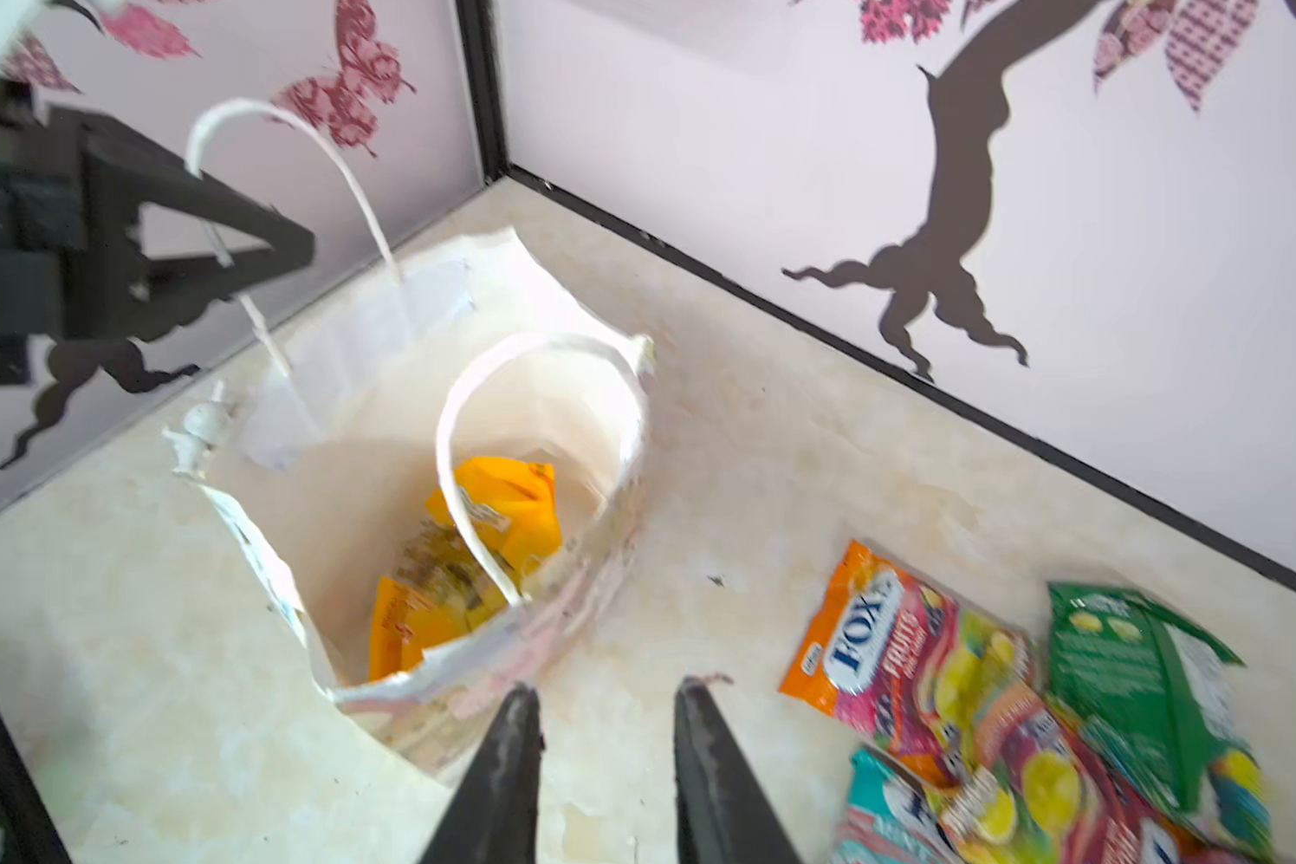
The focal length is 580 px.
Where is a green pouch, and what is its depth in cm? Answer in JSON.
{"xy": [1137, 686], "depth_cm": 40.9}
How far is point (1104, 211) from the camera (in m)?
0.47
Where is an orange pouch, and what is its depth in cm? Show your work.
Pixel: (900, 661)
Endpoints: (870, 737), (948, 595)
Size in the image = sqrt((948 - 870)^2 + (737 - 595)^2) = 162 px
Actual size ≈ 11.7 cm
Distance = focal length * actual size / size in the image = 580 * 11.7 / 162 = 41.9 cm
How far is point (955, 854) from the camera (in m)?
0.36
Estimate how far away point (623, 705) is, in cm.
43.2
